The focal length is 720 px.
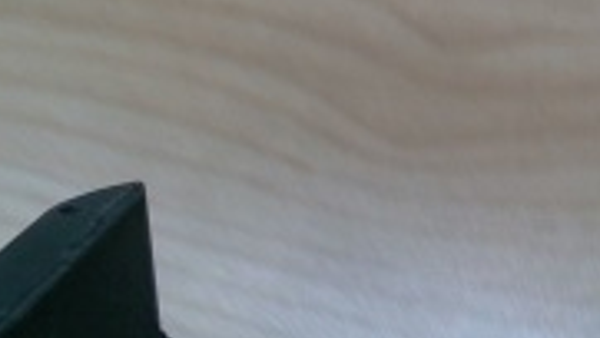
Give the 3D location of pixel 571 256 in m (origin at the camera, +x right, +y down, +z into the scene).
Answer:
(0.047, 0.015, 0.121)

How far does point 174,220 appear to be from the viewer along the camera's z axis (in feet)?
0.45

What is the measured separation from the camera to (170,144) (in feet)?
0.47

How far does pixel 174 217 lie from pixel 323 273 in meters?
0.03

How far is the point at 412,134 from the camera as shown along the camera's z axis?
0.14 m

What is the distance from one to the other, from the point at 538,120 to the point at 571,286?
0.03m

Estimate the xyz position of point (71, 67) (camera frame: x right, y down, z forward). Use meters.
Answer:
(-0.047, -0.021, 0.157)

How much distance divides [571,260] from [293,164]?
0.176 feet

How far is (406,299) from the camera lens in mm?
121

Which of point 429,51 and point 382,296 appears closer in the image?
point 382,296

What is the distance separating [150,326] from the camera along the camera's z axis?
0.09 metres

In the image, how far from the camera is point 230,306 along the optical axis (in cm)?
12.6

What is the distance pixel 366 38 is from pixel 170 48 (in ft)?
0.14

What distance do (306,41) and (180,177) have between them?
0.04 meters

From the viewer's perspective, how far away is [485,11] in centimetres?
14.9

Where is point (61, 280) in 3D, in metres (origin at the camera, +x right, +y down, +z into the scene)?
(-0.023, 0.011, 0.073)

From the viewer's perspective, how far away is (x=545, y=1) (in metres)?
0.15

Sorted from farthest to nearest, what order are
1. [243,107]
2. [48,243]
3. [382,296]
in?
[243,107] → [382,296] → [48,243]

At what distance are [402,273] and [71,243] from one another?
0.207 feet

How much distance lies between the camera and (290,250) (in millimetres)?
129

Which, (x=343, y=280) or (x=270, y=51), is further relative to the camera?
(x=270, y=51)

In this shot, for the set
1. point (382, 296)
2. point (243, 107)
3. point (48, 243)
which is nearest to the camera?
point (48, 243)
